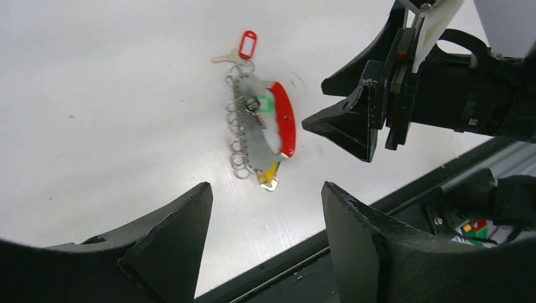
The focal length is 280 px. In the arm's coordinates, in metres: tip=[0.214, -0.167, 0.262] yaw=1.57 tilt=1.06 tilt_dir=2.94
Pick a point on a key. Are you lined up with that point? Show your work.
Key: at (251, 102)
Going straight down, the gripper lands at: (212, 191)
Offset right in the picture: about 0.052 m
Offset up in the picture: about 0.129 m
Picture right, in the arm's axes = (cos(yaw), sin(yaw)) = (cos(1.57), sin(1.57)) = (0.001, 1.000)
Picture up, in the arm's axes = (-sin(yaw), cos(yaw)) = (-1.000, 0.001)
Move = offset right * picture right + offset up * picture up = 0.052 * (0.001, 1.000) + 0.129 * (-1.000, 0.001) = (-0.129, 0.052) m
Goal = tip + move = (0.214, -0.167) + (-0.129, 0.052) = (0.085, -0.115) m
Length of the move = sqrt((-0.129)^2 + 0.052^2) = 0.139 m
Lined up (within 0.02 m)? 0.139 >= 0.02, so no
